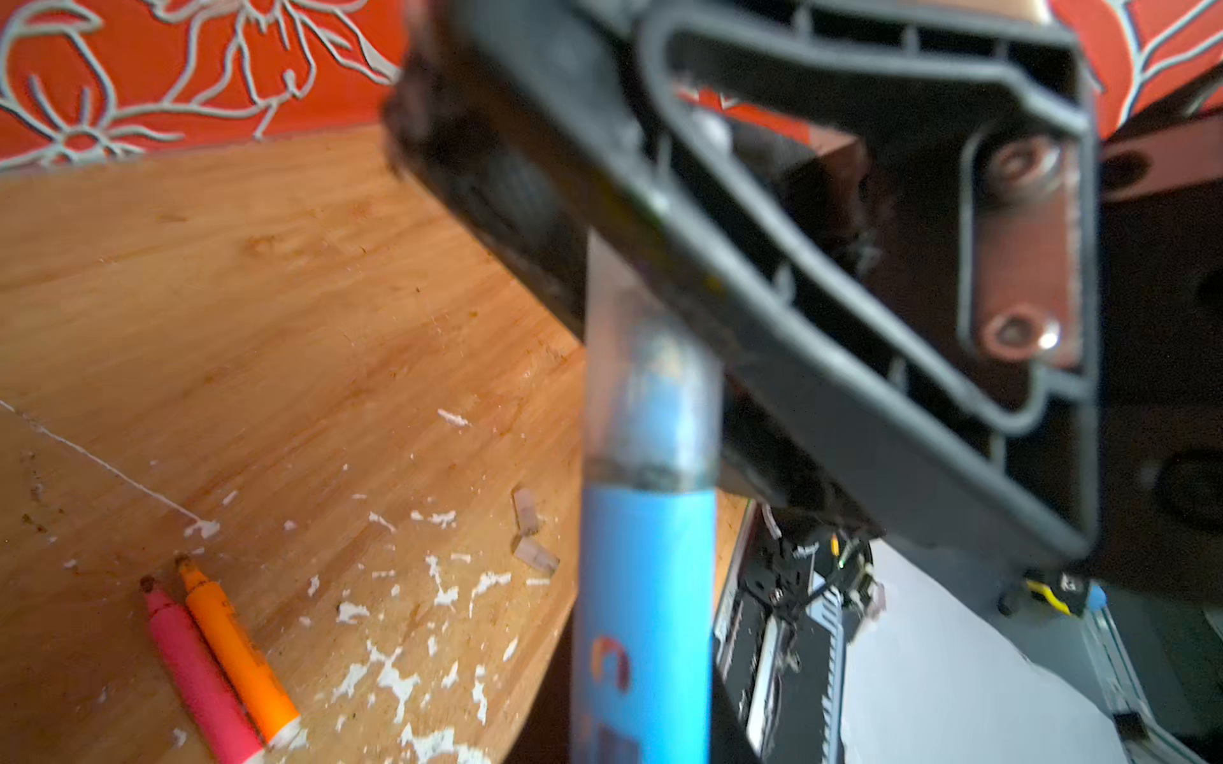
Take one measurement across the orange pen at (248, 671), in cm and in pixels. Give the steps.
Physical size ≈ 11.3 cm
Endpoints: (187, 560), (282, 731)
Size in pixels = √((282 − 187)² + (731 − 560)²) = 196 px
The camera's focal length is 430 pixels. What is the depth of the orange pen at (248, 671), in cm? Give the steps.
Depth = focal length × physical size / size in pixels = 430 × 11.3 / 196 = 24.8 cm
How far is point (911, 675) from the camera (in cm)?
43.1
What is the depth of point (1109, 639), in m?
0.60
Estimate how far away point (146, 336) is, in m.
0.34
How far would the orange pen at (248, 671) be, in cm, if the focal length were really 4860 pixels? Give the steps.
Depth = focal length × physical size / size in pixels = 4860 × 11.3 / 196 = 280.2 cm
